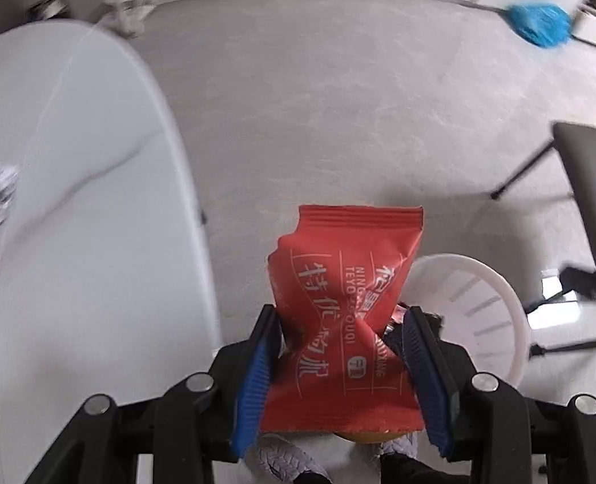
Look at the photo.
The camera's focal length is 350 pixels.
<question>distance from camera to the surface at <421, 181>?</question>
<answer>Approx. 1.120 m.</answer>
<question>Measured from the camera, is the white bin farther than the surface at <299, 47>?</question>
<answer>No.</answer>
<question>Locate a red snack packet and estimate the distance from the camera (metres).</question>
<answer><347, 314>, 0.092 m</answer>
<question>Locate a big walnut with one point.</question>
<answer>No big walnut in view, so I can't say.</answer>
